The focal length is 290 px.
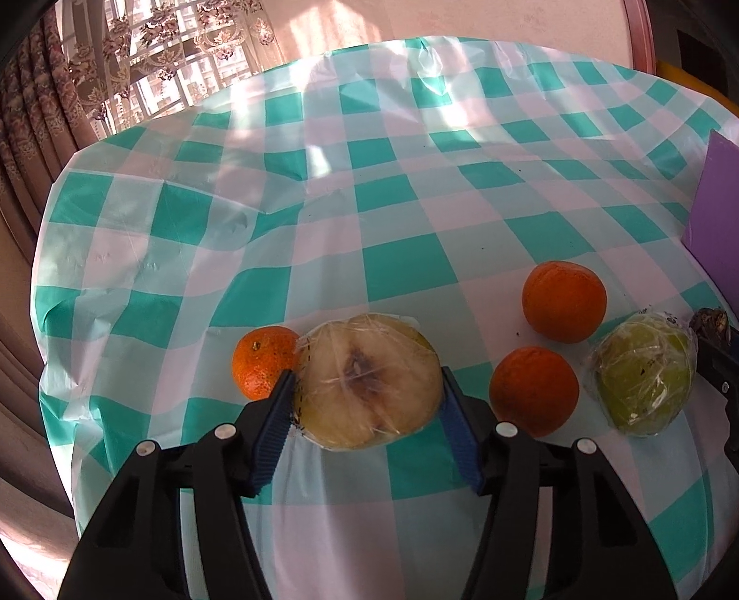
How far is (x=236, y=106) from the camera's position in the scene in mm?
343

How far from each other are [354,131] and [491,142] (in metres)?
0.187

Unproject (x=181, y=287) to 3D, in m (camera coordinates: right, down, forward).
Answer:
(-0.175, -0.012, 0.228)

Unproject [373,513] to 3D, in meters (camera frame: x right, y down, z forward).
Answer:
(0.002, 0.089, 0.096)

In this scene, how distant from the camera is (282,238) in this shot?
24.8 centimetres

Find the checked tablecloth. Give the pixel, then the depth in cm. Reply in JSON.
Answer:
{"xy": [415, 257], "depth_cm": 19.6}

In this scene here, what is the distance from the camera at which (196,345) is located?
18.1cm

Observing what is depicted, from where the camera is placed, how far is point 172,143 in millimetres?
249

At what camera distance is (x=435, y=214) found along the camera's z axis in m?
0.229

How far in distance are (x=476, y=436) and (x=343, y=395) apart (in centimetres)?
5.2

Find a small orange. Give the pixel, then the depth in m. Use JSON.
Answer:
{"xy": [260, 360], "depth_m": 0.125}

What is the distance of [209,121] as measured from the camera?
1.055 ft

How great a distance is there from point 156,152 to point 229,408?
0.289 metres

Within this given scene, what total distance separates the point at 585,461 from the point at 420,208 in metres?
0.225

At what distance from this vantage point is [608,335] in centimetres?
10.7

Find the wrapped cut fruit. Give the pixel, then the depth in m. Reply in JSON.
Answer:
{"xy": [369, 386], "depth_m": 0.106}

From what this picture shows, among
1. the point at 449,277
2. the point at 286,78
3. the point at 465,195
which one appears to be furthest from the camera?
the point at 286,78

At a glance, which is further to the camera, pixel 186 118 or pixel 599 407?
pixel 186 118

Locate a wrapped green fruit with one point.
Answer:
(643,375)

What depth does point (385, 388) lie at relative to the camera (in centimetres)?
10.5

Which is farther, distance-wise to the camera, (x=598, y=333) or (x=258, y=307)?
(x=258, y=307)
